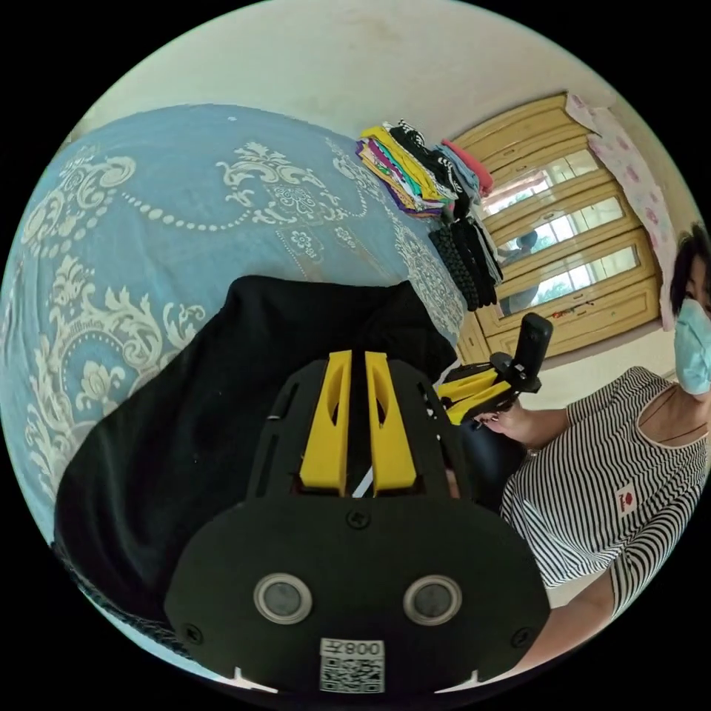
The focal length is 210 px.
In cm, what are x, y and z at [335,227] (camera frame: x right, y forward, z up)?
(-5.5, 43.1, 31.8)

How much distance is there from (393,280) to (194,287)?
0.463m

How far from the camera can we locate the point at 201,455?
0.499ft

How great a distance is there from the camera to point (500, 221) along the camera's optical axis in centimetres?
123.5

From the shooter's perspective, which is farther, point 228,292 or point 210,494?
point 228,292

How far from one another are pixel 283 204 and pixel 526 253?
6.524ft

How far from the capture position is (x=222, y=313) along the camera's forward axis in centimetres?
20.3

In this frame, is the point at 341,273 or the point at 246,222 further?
the point at 341,273

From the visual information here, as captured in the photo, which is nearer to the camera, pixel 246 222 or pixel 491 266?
pixel 246 222

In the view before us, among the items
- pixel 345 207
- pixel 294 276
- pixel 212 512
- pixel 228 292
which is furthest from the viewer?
pixel 345 207

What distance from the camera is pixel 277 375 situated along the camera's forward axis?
0.241m

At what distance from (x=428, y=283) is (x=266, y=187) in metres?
0.591

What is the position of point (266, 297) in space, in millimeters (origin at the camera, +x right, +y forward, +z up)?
(-116, 243, 83)

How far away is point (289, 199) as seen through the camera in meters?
0.354

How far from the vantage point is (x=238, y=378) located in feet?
0.671

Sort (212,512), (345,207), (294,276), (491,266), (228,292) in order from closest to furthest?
(212,512)
(228,292)
(294,276)
(345,207)
(491,266)

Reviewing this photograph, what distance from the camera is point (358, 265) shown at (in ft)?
1.466

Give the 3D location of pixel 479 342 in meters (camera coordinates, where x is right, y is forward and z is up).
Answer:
(1.268, 1.959, 0.211)

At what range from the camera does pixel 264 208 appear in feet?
1.011

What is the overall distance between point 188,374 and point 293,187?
47.6 cm

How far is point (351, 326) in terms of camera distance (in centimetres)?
35.0

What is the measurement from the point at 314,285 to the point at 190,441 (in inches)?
10.24

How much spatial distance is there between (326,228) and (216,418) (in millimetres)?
432
